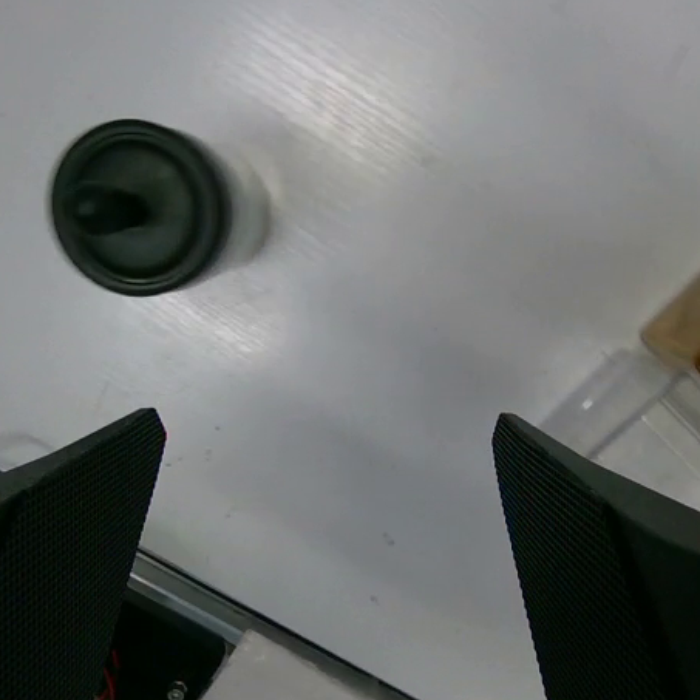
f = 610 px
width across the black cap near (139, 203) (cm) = 5.8
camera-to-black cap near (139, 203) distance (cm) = 19.5
